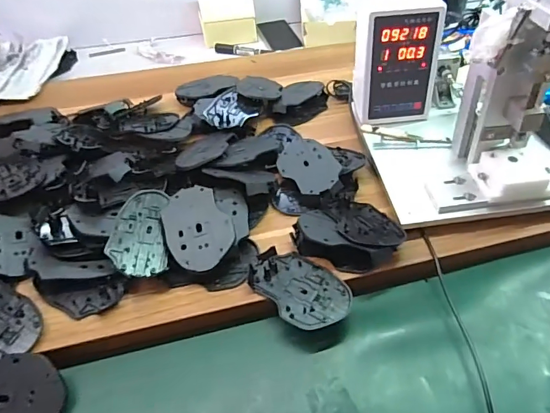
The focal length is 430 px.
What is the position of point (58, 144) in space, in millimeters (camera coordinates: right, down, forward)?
(-306, -92, 636)

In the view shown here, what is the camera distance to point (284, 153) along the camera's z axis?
2.015ft

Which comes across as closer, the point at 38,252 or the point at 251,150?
the point at 38,252

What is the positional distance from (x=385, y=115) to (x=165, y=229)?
354 millimetres

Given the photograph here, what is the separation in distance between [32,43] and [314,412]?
958 mm

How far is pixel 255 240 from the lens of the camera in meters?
0.526

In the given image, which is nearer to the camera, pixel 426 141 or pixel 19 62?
pixel 426 141

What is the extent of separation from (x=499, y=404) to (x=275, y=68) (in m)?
0.654

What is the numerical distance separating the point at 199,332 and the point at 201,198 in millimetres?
150

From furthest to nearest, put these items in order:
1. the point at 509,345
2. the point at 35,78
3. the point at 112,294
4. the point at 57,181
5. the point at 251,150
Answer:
the point at 35,78 > the point at 251,150 > the point at 57,181 > the point at 112,294 > the point at 509,345

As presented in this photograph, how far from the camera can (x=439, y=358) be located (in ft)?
1.460

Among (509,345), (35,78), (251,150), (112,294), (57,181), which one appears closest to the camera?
(509,345)

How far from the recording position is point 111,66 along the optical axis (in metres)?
0.969

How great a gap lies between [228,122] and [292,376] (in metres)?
0.384

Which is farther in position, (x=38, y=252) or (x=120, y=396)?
(x=38, y=252)

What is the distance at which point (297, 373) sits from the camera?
44.6 cm

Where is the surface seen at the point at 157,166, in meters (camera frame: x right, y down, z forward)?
(-0.159, -0.058, 0.608)

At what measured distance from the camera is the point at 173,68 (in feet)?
3.087

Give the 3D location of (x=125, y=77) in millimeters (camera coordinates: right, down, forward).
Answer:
(-314, -279, 925)

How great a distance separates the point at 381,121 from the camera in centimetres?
63.6

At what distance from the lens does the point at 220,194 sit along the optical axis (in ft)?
1.865

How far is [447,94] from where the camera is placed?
663 mm

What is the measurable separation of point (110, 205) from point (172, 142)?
0.149 m
